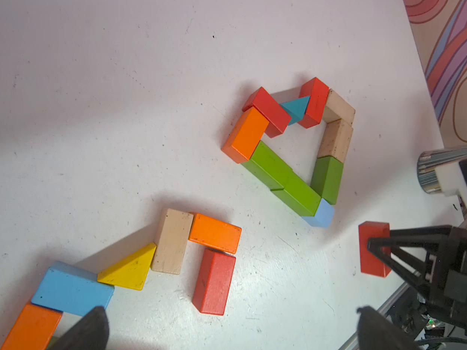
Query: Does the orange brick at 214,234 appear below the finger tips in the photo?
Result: No.
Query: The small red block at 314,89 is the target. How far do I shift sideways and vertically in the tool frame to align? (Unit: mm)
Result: Right: 123 mm, up: 31 mm.
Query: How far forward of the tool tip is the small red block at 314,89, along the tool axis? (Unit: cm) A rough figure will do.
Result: 32 cm.
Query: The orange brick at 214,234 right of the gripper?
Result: No.
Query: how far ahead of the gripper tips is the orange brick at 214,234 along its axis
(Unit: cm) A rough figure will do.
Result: 16 cm.
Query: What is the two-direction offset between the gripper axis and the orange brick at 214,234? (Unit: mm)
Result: Left: 17 mm, down: 90 mm.
